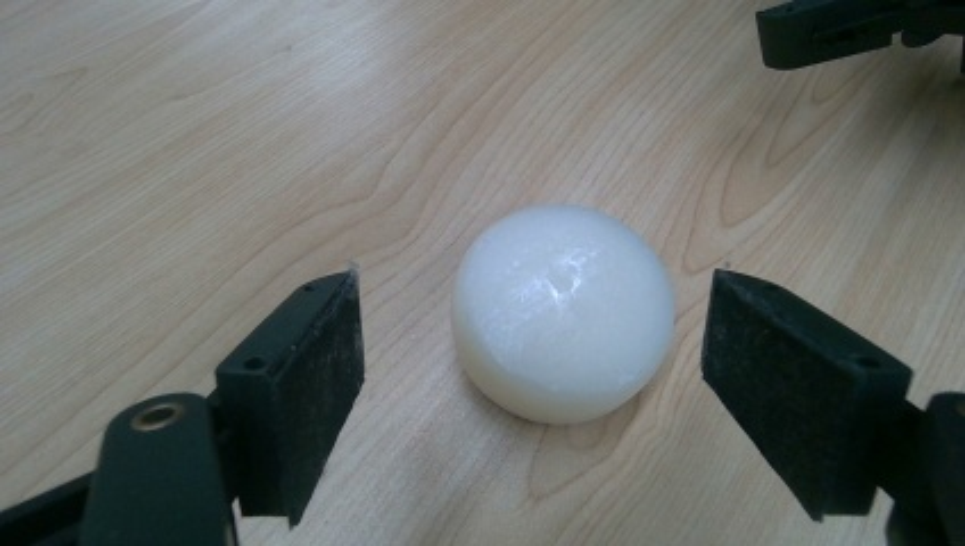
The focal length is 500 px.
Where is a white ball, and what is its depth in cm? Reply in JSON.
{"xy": [565, 290], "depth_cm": 13.7}
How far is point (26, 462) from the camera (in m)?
0.152
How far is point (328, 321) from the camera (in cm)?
8.2
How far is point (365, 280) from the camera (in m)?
0.181
